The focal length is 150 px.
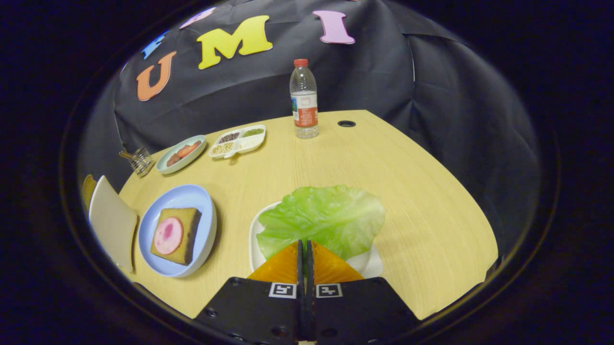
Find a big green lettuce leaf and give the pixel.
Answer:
(324,218)

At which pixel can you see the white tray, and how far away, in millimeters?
(253, 245), 162 millimeters

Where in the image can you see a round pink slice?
[168, 235]

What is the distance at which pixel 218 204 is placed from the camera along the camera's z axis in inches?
9.14

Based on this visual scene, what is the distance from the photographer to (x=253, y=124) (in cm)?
52.8

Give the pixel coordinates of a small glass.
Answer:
(140, 161)

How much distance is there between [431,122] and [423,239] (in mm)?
718

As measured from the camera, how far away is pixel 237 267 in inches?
5.53

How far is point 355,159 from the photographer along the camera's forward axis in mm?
313

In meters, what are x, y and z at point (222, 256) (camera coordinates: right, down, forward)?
(-0.119, 0.123, 0.152)

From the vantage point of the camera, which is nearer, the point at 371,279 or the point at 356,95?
the point at 371,279

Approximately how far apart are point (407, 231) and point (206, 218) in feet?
0.963

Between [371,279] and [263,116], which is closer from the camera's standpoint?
[371,279]

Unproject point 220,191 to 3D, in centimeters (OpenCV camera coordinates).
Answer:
(-17.5, 3.5, 25.9)

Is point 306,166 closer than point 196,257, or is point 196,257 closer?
point 196,257

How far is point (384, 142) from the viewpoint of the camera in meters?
0.365

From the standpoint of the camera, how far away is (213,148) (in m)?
0.377

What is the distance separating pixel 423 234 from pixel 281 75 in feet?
2.501

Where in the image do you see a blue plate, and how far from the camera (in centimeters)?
(194, 196), 22.5 centimeters

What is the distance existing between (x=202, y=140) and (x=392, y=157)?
596 millimetres

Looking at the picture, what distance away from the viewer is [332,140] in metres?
0.384

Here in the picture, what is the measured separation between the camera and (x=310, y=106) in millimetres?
331

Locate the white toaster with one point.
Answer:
[113,223]
